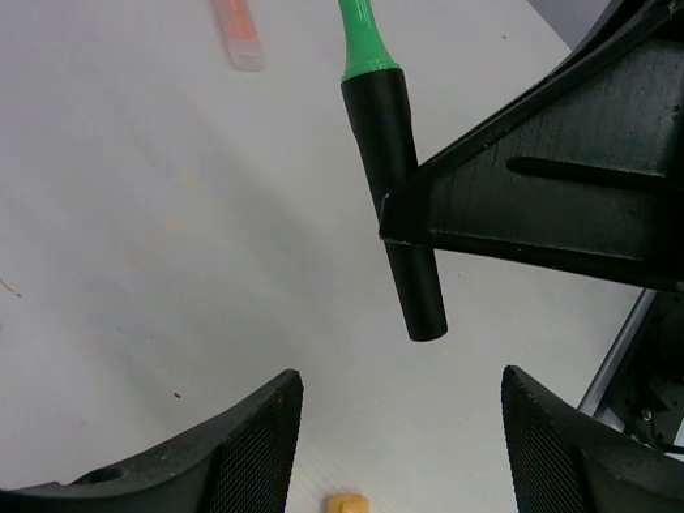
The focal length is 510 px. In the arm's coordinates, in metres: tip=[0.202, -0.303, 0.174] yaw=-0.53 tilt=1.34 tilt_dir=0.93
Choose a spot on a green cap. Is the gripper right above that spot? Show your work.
Green cap: at (367, 55)
Where the gripper would land: (276, 463)
Gap right in the image ~ -0.030 m (as if seen from straight overhead; perspective puts the point's pixel right of the landing spot)
Gap up in the image ~ 0.066 m
Image right, in the arm's axes = (cos(yaw), sin(yaw)) = (cos(-0.53), sin(-0.53)) = (0.863, -0.506)
Image up, in the arm's axes = (-sin(yaw), cos(yaw)) = (0.506, 0.863)
Move = gap right * image right + gap up * image up = -0.030 * (0.863, -0.506) + 0.066 * (0.506, 0.863) = (0.008, 0.072) m
New position = tip + move = (0.202, -0.303) + (0.008, 0.072) = (0.210, -0.231) m
Length of the move = sqrt(0.008**2 + 0.072**2) = 0.072 m
Lined up (within 0.02 m)? 0.072 >= 0.02, so no
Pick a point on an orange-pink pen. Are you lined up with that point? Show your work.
Orange-pink pen: at (234, 20)
Where the gripper would land: (276, 463)
Gap right in the image ~ -0.068 m
Gap up in the image ~ 0.309 m
Image right, in the arm's axes = (cos(yaw), sin(yaw)) = (cos(-0.53), sin(-0.53)) = (0.863, -0.506)
Image up, in the arm's axes = (-sin(yaw), cos(yaw)) = (0.506, 0.863)
Move = gap right * image right + gap up * image up = -0.068 * (0.863, -0.506) + 0.309 * (0.506, 0.863) = (0.098, 0.301) m
New position = tip + move = (0.202, -0.303) + (0.098, 0.301) = (0.300, -0.002) m
Length of the move = sqrt(0.098**2 + 0.301**2) = 0.317 m
Lined up (within 0.02 m)? 0.317 >= 0.02, so no
